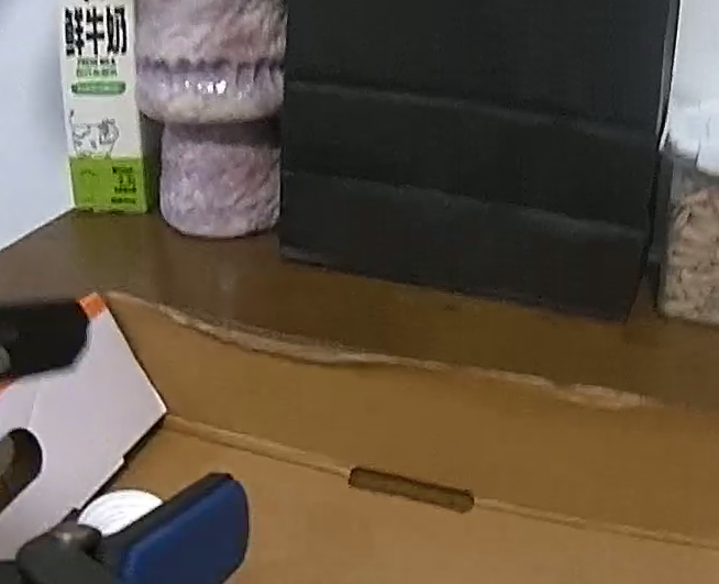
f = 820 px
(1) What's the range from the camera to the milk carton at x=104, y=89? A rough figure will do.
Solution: 63 cm
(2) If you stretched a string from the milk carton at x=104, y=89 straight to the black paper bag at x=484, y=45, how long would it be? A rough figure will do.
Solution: 32 cm
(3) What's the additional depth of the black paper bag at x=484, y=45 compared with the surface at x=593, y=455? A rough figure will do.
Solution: 16 cm
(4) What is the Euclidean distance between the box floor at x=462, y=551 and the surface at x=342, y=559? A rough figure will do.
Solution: 5 cm
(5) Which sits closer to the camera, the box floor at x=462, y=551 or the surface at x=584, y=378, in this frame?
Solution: the box floor at x=462, y=551
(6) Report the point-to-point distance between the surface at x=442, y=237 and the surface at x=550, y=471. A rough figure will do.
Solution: 23 cm
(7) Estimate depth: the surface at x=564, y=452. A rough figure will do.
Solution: 33 cm
